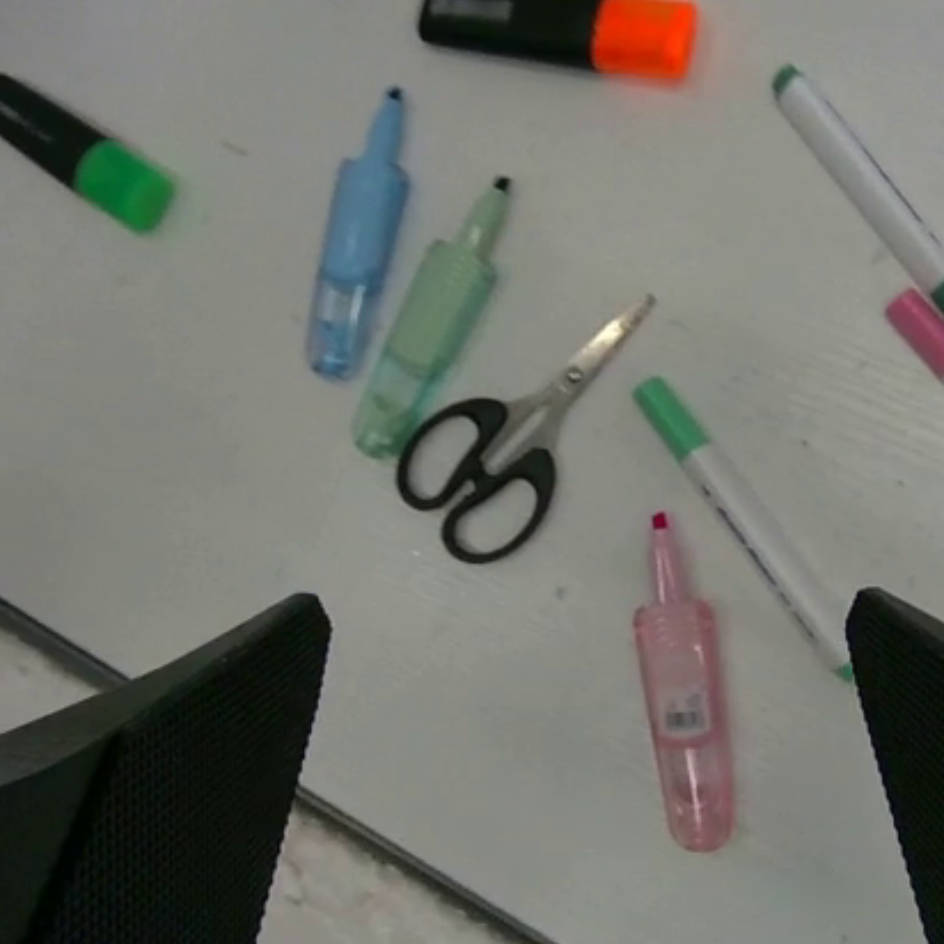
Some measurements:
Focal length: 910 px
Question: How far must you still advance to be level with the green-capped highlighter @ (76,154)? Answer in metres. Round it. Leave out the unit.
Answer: 0.25

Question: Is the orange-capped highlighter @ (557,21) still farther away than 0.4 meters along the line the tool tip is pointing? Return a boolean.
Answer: False

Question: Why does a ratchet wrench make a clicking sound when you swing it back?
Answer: It clicks because a spring-loaded pawl slips over the teeth of a gear inside.

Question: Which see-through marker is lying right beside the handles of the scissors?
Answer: the pale green one

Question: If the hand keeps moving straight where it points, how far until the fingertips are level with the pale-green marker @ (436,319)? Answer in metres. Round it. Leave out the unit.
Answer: 0.17

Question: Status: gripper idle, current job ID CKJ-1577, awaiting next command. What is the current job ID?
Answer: The current job ID is CKJ-1577.

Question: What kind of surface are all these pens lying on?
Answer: a flat, whitish surface

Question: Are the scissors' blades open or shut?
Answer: The scissors' blades are shut.

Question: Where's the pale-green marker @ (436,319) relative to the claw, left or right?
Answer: left

